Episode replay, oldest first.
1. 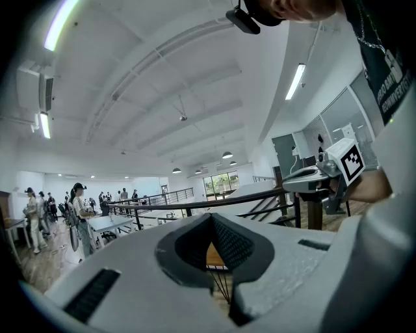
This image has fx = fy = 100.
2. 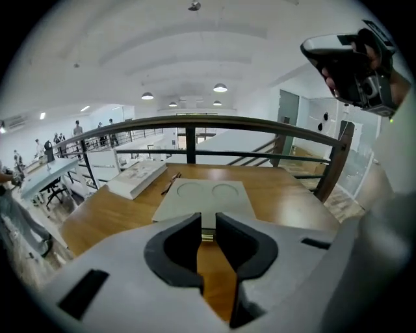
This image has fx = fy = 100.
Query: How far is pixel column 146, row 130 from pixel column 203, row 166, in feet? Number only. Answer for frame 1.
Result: 13.6
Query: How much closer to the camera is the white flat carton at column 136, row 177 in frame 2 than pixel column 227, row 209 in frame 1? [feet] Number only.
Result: 7.2
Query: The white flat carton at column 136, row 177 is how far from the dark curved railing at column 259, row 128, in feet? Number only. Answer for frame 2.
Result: 2.3
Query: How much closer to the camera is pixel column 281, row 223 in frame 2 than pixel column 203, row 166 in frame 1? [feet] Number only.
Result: 21.4
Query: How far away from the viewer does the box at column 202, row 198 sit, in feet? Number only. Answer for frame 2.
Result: 0.9
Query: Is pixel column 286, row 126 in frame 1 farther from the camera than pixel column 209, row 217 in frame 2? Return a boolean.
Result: true
